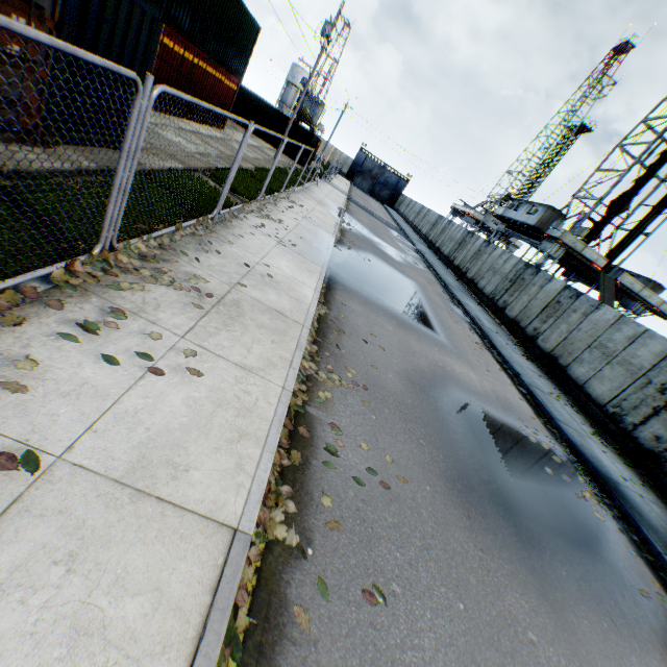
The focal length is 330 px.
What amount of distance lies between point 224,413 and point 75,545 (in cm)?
152

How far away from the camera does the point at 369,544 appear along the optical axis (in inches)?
130

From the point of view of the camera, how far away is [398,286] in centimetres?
1353

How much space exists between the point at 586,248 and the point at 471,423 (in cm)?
2688

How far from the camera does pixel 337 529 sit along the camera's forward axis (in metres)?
3.23

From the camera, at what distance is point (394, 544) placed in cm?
345

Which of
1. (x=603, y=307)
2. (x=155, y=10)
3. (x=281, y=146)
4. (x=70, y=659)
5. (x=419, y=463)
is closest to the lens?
(x=70, y=659)

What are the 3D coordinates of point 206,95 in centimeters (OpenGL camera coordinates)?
(-684, 1286, -1802)

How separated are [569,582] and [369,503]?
125 inches

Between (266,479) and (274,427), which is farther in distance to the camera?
(274,427)

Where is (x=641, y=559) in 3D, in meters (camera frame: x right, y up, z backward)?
(5.55, -4.06, -6.01)

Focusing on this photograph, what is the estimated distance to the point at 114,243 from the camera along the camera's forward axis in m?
4.26

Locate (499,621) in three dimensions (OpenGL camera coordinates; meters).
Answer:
(1.68, -2.92, -3.38)

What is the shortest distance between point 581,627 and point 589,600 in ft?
2.11

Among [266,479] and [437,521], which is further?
[437,521]

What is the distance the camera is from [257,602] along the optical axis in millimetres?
2420

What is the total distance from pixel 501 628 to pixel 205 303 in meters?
5.07

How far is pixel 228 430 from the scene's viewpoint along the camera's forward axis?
127 inches

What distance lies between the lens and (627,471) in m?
9.14

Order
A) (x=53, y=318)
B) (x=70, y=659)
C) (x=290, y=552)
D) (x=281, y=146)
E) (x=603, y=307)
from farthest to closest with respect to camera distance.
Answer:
(x=603, y=307)
(x=281, y=146)
(x=53, y=318)
(x=290, y=552)
(x=70, y=659)

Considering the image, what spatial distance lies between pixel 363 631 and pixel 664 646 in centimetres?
486

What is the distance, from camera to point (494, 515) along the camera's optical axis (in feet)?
15.6
